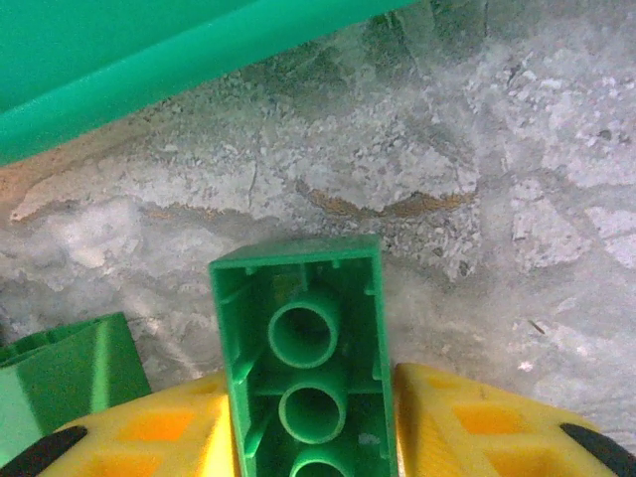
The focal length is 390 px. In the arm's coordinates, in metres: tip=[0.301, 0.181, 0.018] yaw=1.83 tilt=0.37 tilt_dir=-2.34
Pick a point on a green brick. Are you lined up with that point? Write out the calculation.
Green brick: at (303, 368)
Going straight down, the gripper lands at: (323, 385)
Gap right in the image ≈ -0.003 m
Gap up in the image ≈ 0.010 m
Image right, in the arm's axes = (cos(yaw), sin(yaw)) = (cos(1.83), sin(1.83)) = (-0.256, 0.967)
Image up, in the arm's axes = (-sin(yaw), cos(yaw)) = (-0.967, -0.256)
Move = gap right × image right + gap up × image up = -0.003 × (-0.256, 0.967) + 0.010 × (-0.967, -0.256) = (-0.009, -0.005) m
New position = tip + move = (0.301, 0.181) + (-0.009, -0.005) = (0.292, 0.176) m
Length of the move = √((-0.009)² + (-0.005)²) = 0.010 m
Lined up (within 0.02 m)? 0.010 < 0.02, so yes
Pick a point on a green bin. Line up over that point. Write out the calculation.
Green bin: at (149, 60)
Going straight down, the gripper lands at: (323, 385)
Gap right in the image ≈ -0.019 m
Gap up in the image ≈ 0.066 m
Image right, in the arm's axes = (cos(yaw), sin(yaw)) = (cos(1.83), sin(1.83)) = (-0.256, 0.967)
Image up, in the arm's axes = (-sin(yaw), cos(yaw)) = (-0.967, -0.256)
Move = gap right × image right + gap up × image up = -0.019 × (-0.256, 0.967) + 0.066 × (-0.967, -0.256) = (-0.059, -0.035) m
New position = tip + move = (0.301, 0.181) + (-0.059, -0.035) = (0.242, 0.146) m
Length of the move = √((-0.059)² + (-0.035)²) = 0.069 m
Lined up to begin with (within 0.02 m)? 0.069 ≥ 0.02, so no
